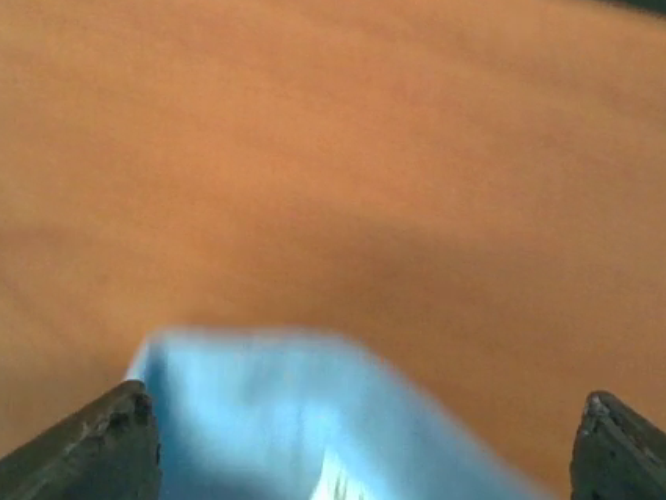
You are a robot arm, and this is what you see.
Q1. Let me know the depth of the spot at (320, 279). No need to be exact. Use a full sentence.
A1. The spot at (320, 279) lies at roughly 226 mm from the camera.

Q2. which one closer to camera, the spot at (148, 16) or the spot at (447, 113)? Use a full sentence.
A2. Checking the spot at (148, 16) against the spot at (447, 113), the one with less depth is the spot at (447, 113).

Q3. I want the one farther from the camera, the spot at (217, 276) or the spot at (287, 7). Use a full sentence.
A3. Of the pair the spot at (217, 276) and the spot at (287, 7), the one farther out is the spot at (287, 7).

